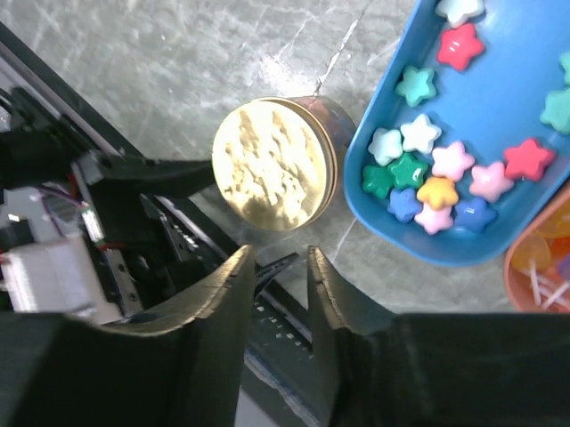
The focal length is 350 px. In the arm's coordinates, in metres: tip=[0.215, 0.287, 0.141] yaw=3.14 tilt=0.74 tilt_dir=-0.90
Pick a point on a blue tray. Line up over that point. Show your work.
Blue tray: at (487, 106)
Spot straight below the gripper: (354, 202)
Error right in the image ≈ 0.066 m
Error up in the image ≈ 0.059 m
Image right, in the arm's axes = (cos(yaw), sin(yaw)) = (cos(3.14), sin(3.14)) = (-1.000, 0.002)
Image up, in the arm's axes = (-sin(yaw), cos(yaw)) = (-0.002, -1.000)
Move = error right × image right + error up × image up = 0.066 × (-1.000, 0.002) + 0.059 × (-0.002, -1.000) = (-0.066, -0.059) m
Target = tip + move = (0.215, 0.287) + (-0.066, -0.059) = (0.149, 0.228) m
Length of the move = √((-0.066)² + (-0.059)²) = 0.089 m
Lined up to begin with (within 0.02 m)? 0.089 ≥ 0.02, so no
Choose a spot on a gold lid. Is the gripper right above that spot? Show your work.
Gold lid: at (268, 156)
Spot straight below the gripper: (354, 202)
Error right in the image ≈ -0.045 m
Error up in the image ≈ 0.030 m
Image right, in the arm's axes = (cos(yaw), sin(yaw)) = (cos(3.14), sin(3.14)) = (-1.000, 0.002)
Image up, in the arm's axes = (-sin(yaw), cos(yaw)) = (-0.002, -1.000)
Move = error right × image right + error up × image up = -0.045 × (-1.000, 0.002) + 0.030 × (-0.002, -1.000) = (0.045, -0.030) m
Target = tip + move = (0.215, 0.287) + (0.045, -0.030) = (0.260, 0.257) m
Length of the move = √(0.045² + (-0.030)²) = 0.054 m
Lined up (within 0.02 m)? 0.054 ≥ 0.02, so no
